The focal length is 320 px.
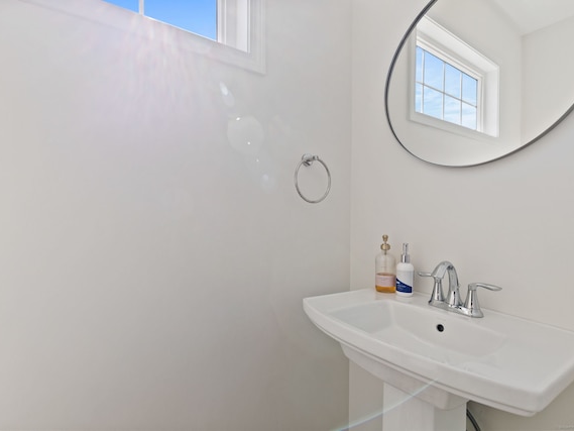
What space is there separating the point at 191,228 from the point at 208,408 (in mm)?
620

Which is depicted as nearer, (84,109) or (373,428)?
(84,109)

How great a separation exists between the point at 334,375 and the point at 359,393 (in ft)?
0.45

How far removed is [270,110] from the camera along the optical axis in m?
1.23

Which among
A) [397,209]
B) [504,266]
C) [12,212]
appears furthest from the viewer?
[397,209]

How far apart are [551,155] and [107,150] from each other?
124 centimetres

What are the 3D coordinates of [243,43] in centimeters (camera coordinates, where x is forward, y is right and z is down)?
(119, -16, -64)

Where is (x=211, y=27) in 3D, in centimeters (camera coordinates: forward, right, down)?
(120, -28, -70)

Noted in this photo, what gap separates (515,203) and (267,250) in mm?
823

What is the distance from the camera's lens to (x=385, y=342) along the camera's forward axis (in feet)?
2.45

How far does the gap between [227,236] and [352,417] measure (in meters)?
1.06

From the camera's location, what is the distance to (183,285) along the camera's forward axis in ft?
3.42

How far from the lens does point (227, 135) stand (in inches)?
44.4

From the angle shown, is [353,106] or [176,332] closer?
[176,332]

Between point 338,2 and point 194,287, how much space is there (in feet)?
4.49

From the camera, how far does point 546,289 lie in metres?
0.90

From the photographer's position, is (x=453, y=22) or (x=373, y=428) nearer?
(x=453, y=22)

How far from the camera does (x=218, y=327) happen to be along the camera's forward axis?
112 cm

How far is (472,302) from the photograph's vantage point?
37.9 inches

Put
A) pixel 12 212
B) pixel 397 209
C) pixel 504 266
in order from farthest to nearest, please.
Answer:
1. pixel 397 209
2. pixel 504 266
3. pixel 12 212

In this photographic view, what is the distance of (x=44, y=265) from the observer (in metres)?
0.82

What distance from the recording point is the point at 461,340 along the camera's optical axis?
92 centimetres

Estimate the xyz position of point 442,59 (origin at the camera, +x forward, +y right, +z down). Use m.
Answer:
(1.17, 0.56, -0.57)
